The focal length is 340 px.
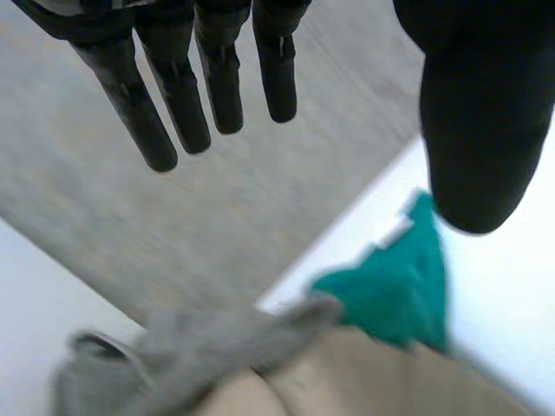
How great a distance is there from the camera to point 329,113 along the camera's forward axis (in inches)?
23.23

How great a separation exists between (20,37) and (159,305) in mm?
465

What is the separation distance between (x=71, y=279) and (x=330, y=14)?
1.980 feet

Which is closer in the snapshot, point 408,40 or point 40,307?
point 40,307

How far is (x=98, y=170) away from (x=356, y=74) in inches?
18.13

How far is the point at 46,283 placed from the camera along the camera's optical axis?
506 mm

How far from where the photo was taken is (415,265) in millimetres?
322

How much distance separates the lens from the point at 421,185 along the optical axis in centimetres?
47.9

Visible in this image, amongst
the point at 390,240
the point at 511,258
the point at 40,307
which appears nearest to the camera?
the point at 511,258

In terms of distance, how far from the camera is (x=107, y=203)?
55.5cm

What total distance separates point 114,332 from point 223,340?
29.1cm

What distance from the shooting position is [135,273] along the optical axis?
58.1 centimetres

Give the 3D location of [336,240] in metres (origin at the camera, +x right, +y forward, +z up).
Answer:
(0.097, 0.572, -0.050)

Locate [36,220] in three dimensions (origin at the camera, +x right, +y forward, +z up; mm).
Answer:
(-388, 542, -15)

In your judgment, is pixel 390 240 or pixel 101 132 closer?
pixel 390 240

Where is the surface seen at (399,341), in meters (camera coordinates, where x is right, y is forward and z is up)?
(0.094, 0.263, -0.101)

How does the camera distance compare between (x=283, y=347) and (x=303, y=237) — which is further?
(x=303, y=237)

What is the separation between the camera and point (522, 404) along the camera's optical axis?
0.650 ft

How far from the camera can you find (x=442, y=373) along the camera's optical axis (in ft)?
0.732

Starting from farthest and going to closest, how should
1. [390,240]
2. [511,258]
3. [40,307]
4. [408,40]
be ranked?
[408,40], [40,307], [390,240], [511,258]

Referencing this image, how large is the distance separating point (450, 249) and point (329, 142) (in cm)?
31.6

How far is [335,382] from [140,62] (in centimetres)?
51.9

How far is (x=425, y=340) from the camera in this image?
0.839 ft
